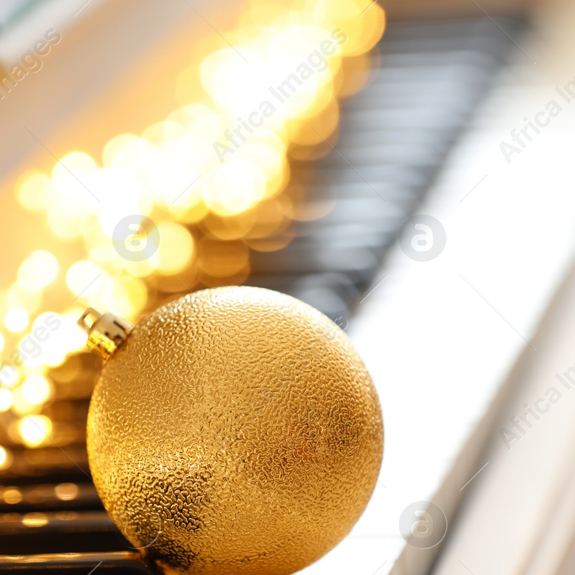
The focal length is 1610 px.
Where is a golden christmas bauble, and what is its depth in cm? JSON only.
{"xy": [233, 433], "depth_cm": 38.4}
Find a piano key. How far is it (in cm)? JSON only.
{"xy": [11, 573], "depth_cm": 40.3}
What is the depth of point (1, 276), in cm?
57.1
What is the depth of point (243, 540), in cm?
39.2
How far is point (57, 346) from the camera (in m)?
0.56
